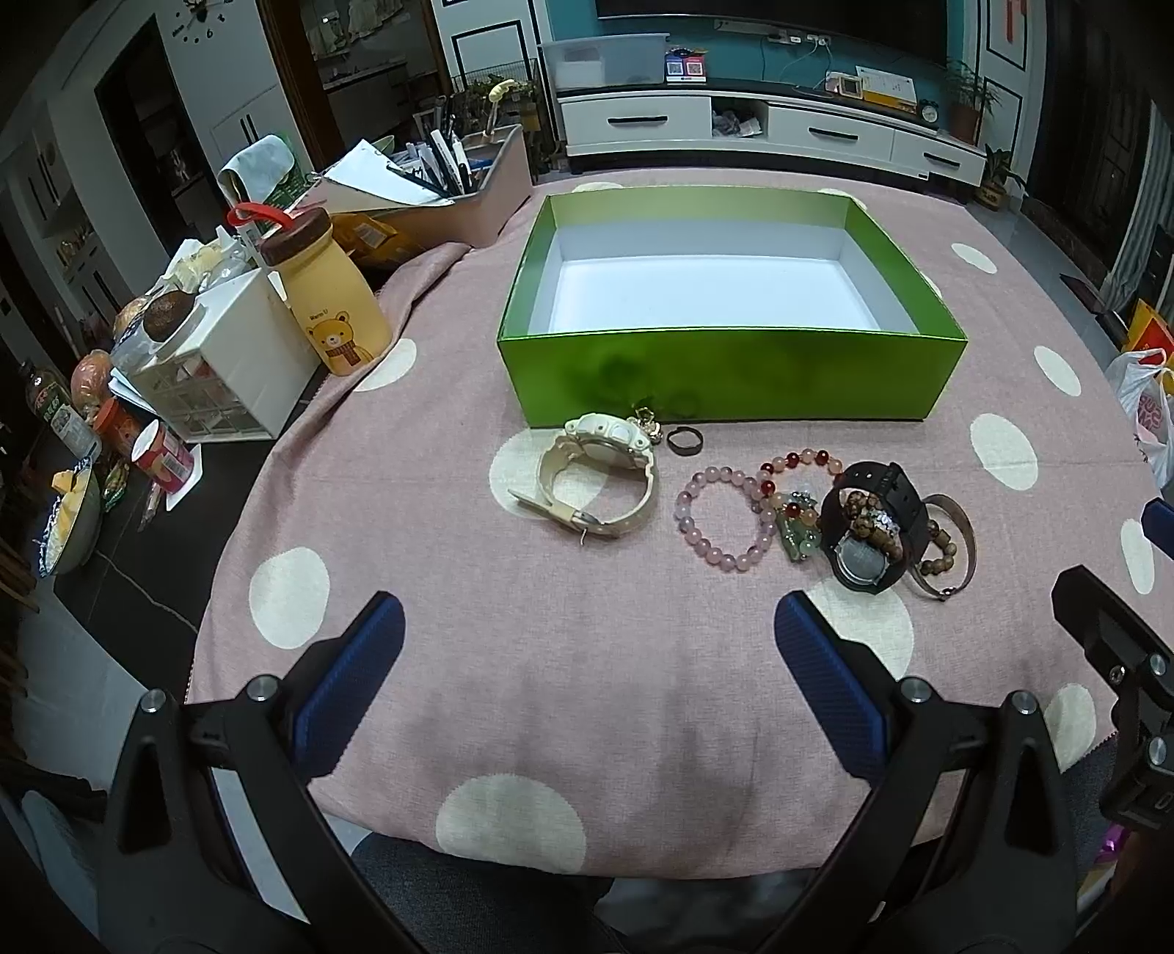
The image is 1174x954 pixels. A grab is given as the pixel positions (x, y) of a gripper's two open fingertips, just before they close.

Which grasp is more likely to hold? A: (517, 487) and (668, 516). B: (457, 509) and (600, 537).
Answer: A

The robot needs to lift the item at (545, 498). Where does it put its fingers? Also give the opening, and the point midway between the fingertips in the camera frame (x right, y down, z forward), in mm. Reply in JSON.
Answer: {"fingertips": [[523, 464], [680, 485]], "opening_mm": 89, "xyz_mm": [7, 5, 244]}

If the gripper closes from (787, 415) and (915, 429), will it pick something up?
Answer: No

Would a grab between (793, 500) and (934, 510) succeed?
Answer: Yes

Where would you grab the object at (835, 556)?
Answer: [[840, 456], [899, 608]]

